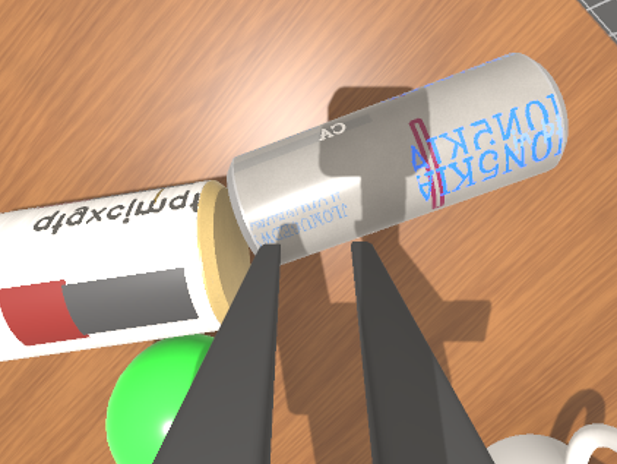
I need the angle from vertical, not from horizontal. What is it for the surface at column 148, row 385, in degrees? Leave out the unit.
39
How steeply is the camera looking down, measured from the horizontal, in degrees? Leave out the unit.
76
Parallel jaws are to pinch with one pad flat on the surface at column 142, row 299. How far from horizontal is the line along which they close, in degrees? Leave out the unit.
82
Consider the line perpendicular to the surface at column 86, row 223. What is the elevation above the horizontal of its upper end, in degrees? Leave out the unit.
39
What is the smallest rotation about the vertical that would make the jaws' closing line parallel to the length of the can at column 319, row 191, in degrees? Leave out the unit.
19
